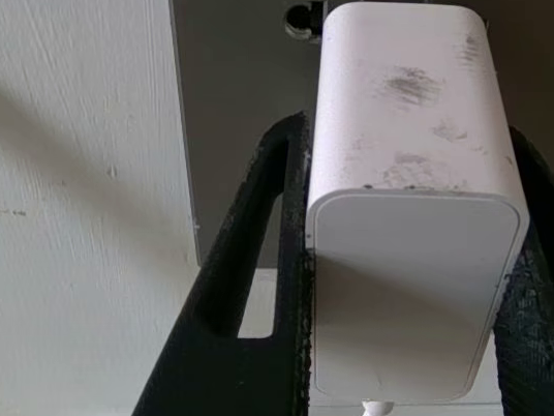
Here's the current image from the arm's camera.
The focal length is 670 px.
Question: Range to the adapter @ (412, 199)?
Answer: Approx. 9.0 cm.

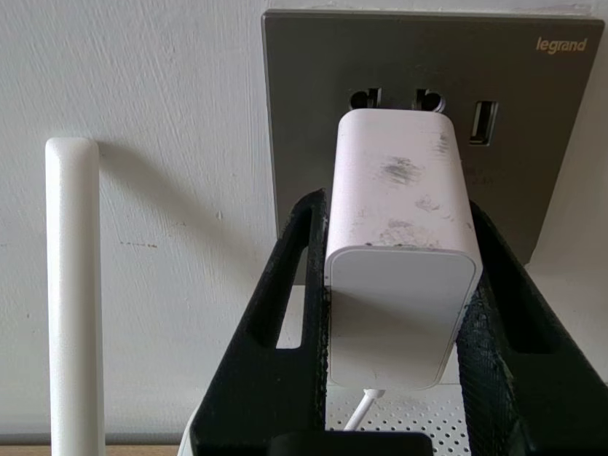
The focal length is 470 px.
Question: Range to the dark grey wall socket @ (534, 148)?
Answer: Approx. 13.3 cm.

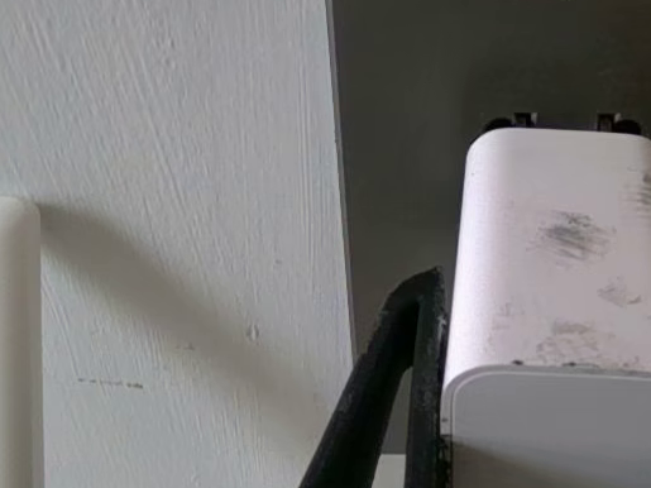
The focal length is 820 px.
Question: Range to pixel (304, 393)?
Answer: Approx. 16.7 cm.

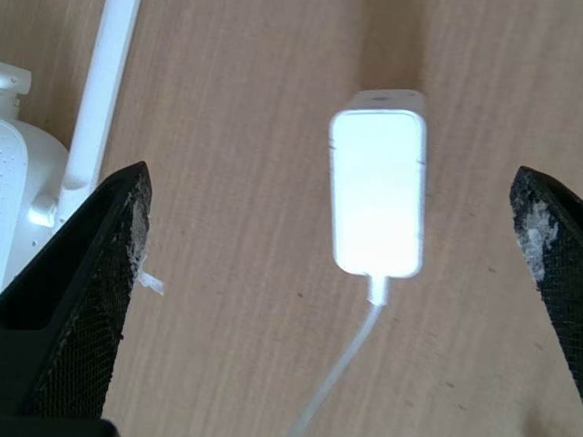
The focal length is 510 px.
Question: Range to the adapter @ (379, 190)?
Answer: Approx. 17.4 cm.

